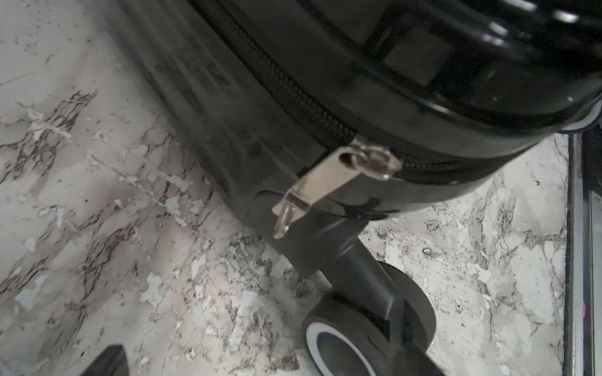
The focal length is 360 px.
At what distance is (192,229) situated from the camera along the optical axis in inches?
8.61

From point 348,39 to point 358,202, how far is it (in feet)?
0.173

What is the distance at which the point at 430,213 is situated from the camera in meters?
0.303

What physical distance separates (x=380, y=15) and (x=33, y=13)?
0.264 m

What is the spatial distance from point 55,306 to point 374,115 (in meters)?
0.183

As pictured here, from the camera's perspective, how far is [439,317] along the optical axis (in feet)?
0.891

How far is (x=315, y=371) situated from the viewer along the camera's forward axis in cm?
22.2

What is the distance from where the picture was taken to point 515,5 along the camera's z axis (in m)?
0.065

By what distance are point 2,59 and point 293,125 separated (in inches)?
8.68

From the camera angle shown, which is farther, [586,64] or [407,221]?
[407,221]

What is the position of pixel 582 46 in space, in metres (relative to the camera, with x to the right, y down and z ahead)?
(0.049, -0.024, 0.070)

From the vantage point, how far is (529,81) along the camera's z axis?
0.243ft

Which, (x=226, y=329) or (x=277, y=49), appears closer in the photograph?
(x=277, y=49)

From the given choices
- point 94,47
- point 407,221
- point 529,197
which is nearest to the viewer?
point 94,47

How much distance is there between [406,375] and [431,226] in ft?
0.734

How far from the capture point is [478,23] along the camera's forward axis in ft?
0.218

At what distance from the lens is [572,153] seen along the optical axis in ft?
1.364

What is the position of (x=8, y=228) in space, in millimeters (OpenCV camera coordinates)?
(-156, 20, 177)

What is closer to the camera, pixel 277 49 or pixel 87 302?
pixel 277 49

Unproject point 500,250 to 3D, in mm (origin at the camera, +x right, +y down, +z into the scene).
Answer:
(157, 45, 321)

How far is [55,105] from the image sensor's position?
0.683ft

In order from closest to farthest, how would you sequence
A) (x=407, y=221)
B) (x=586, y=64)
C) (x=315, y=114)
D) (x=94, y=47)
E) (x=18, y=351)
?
(x=586, y=64), (x=315, y=114), (x=18, y=351), (x=94, y=47), (x=407, y=221)
